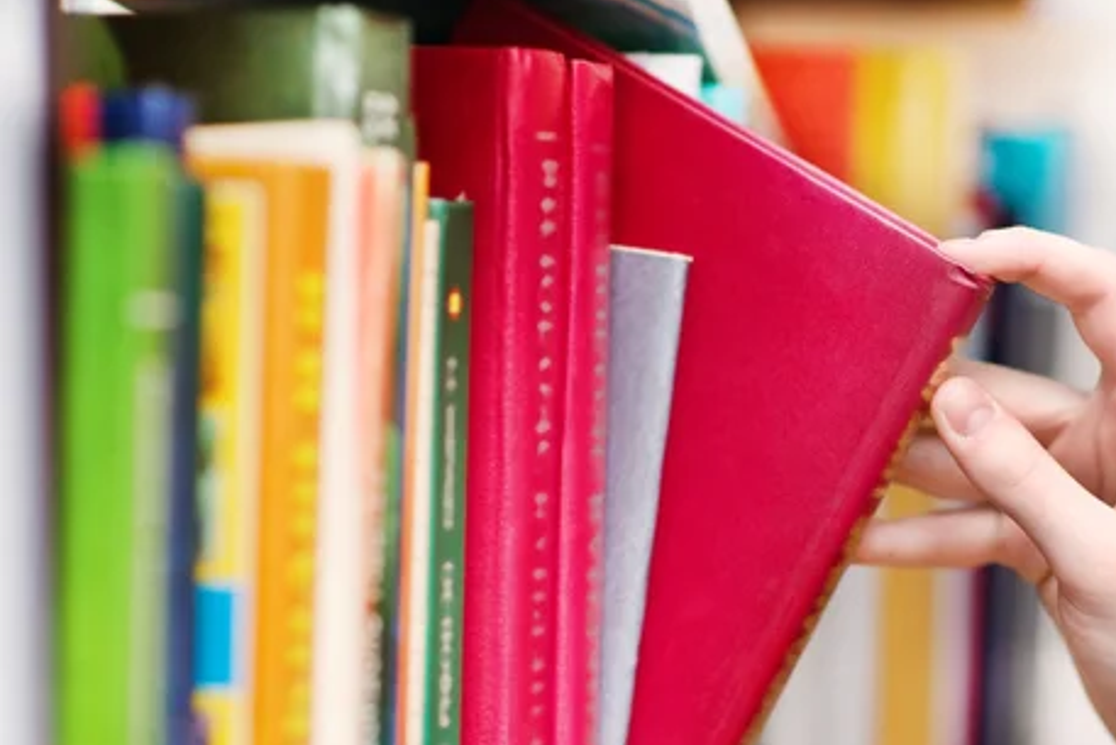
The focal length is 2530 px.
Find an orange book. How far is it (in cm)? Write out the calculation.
Position in the image: (814, 101)
Edges: (789, 47), (848, 179)
Size in pixels = √((848 - 789)² + (179 - 47)²) = 145 px
Real size ≈ 4.1 cm
Distance from the camera = focal length · real size / size in pixels = 2530 · 4.1 / 145 = 71.5 cm
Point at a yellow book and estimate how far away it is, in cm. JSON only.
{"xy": [904, 594], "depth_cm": 78.1}
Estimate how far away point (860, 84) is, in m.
0.730
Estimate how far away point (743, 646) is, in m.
0.591
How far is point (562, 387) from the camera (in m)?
0.578
